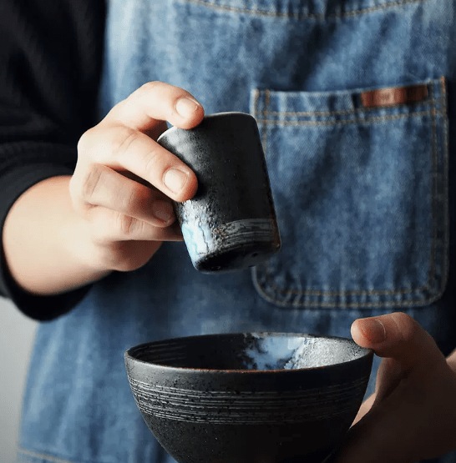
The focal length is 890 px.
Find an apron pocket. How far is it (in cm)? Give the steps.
Pixel: (356, 196)
Opposite edges: (354, 306), (359, 89)
Apparent size = sqrt((359 - 354)**2 + (306 - 89)**2) = 217 px
Actual size ~ 14.9 cm
Distance from the camera = focal length * actual size / apparent size = 890 * 14.9 / 217 = 61.1 cm
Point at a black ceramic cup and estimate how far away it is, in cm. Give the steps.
Pixel: (225, 193)
Opposite edges: (213, 114), (236, 268)
Apparent size = sqrt((236 - 213)**2 + (268 - 114)**2) = 156 px
Actual size ~ 7.8 cm
Distance from the camera = focal length * actual size / apparent size = 890 * 7.8 / 156 = 44.5 cm
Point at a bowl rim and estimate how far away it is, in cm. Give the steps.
Pixel: (246, 371)
Opposite edges: (124, 356), (372, 351)
Apparent size = sqrt((372 - 124)**2 + (356 - 351)**2) = 248 px
Actual size ~ 11.9 cm
Distance from the camera = focal length * actual size / apparent size = 890 * 11.9 / 248 = 42.7 cm
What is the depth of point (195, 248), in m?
0.456
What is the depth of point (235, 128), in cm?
45.0
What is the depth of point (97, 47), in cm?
66.6
